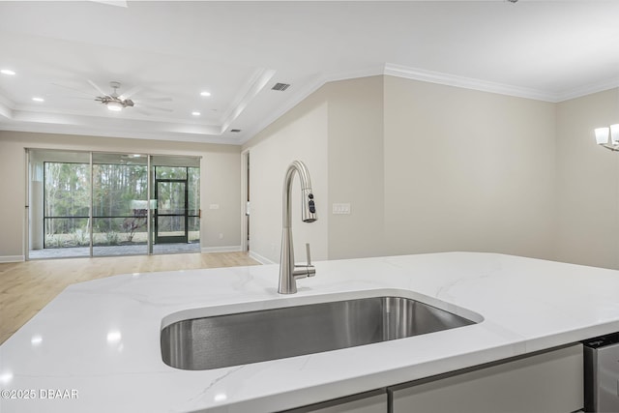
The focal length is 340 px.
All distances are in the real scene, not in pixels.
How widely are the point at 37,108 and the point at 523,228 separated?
8014 millimetres

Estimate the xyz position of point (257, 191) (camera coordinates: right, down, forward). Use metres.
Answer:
(-0.99, -0.28, 6.44)

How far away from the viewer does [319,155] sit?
4090mm

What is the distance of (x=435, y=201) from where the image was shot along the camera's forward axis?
12.8 ft

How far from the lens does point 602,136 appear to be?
11.1 ft

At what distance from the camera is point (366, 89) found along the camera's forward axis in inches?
148

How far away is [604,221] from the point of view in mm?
4039

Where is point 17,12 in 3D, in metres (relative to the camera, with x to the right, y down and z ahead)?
(-2.22, -1.48, 2.56)

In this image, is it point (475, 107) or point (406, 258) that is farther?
point (475, 107)

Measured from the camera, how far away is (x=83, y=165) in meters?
6.90

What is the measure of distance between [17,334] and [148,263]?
6032 mm

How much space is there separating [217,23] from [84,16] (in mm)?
1006

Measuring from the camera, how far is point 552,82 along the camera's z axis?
13.5 ft

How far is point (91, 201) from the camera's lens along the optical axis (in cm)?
686

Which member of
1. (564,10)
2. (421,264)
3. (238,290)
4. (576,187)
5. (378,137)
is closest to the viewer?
(238,290)

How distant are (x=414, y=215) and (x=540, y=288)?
108 inches

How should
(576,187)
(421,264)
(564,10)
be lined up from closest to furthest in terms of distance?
(421,264) < (564,10) < (576,187)

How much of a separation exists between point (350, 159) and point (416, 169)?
2.48 ft

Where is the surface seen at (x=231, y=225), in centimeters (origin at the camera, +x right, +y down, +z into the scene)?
(-182, 45, 787)

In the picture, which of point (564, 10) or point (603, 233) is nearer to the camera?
point (564, 10)

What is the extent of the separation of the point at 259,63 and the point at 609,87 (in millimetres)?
4109

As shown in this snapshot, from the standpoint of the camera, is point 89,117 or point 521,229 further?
point 89,117

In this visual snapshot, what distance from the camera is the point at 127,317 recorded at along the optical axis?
84 cm
